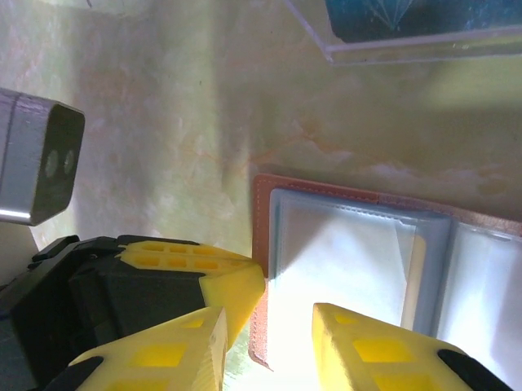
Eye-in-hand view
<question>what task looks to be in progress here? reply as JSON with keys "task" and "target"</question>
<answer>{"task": "likely reaching to grasp or handle an item on the table", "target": "brown-edged holder with clear plastic sleeves"}</answer>
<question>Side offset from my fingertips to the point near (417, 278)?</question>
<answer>1.9in right</answer>
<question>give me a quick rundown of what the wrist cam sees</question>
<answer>Yellow and black gripper fingers reach in from the bottom and left over a marbled, greenish-beige surface. Below center on the right is a flat brown-edged item with clear plastic sleeves, and a clear plastic case with something blue in it sits at the top right. A grey metallic block-like part is at the left edge.</answer>
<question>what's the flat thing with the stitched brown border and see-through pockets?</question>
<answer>It looks like an open wallet or card holder with clear plastic sleeves.</answer>
